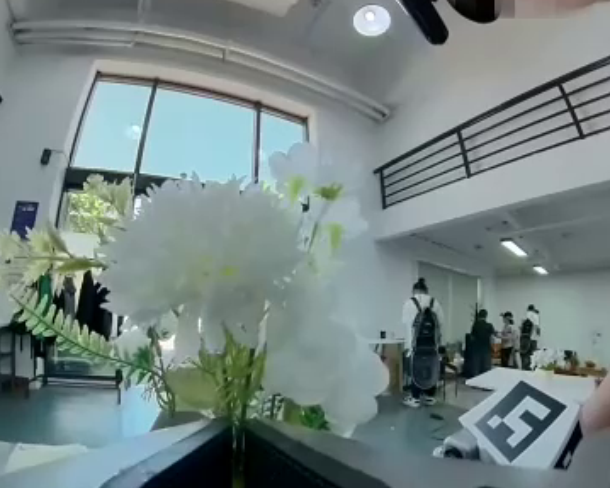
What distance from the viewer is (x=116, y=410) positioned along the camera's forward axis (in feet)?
5.562

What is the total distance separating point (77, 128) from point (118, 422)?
3.766 meters

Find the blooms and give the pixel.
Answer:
(206, 250)

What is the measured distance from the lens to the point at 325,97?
476.7 cm

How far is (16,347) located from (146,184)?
2645 mm

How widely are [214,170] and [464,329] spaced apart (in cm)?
665.6

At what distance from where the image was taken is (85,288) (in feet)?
6.908

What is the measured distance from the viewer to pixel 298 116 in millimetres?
4776

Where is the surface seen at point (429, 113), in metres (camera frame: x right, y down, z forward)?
(2.162, -2.251, 4.324)

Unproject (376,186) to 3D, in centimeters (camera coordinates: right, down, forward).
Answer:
(135.3, -109.9, 504.2)

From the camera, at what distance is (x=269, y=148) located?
429.0 centimetres

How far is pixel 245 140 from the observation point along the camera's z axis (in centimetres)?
408.9

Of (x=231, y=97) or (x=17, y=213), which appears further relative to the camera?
(x=231, y=97)

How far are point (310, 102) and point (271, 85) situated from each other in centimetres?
76.8

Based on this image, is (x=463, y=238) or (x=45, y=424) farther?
(x=463, y=238)

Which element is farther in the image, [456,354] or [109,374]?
[456,354]

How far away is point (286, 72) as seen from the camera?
13.373 feet

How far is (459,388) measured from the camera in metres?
3.773
